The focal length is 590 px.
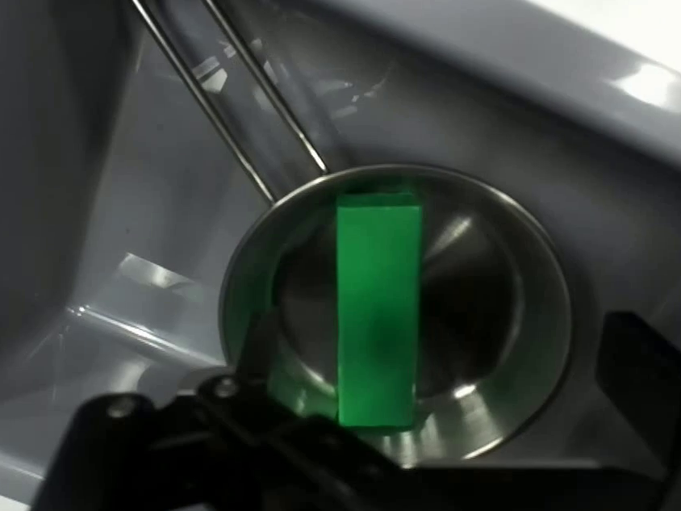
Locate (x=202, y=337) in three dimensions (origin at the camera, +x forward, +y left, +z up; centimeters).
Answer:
(23.8, 5.6, -3.3)

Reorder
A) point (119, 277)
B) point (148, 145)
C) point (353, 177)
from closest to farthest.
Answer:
point (353, 177) < point (148, 145) < point (119, 277)

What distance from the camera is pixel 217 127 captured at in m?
0.200

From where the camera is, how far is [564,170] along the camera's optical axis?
201 millimetres

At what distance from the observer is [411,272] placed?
20.0 centimetres

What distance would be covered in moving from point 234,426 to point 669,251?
173 millimetres

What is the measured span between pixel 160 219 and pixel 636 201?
6.62 inches

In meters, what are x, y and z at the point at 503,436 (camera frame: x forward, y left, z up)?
(0.215, -0.059, -0.066)

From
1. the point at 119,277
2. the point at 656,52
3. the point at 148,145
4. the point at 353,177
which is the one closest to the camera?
the point at 656,52

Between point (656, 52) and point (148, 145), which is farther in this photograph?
point (148, 145)

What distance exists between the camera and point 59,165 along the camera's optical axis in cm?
18.9

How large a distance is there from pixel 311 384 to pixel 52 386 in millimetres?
93

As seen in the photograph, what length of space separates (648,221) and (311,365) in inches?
5.22

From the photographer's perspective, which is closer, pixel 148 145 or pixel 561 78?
pixel 561 78

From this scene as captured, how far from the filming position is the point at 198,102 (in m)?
0.197

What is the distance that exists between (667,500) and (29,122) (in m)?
0.168

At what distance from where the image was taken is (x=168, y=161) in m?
0.209

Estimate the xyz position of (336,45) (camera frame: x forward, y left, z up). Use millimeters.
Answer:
(188, 1, 67)

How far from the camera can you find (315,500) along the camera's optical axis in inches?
3.36

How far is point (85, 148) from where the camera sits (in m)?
0.201

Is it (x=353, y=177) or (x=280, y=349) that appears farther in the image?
(x=280, y=349)

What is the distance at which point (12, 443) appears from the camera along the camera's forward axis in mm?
182
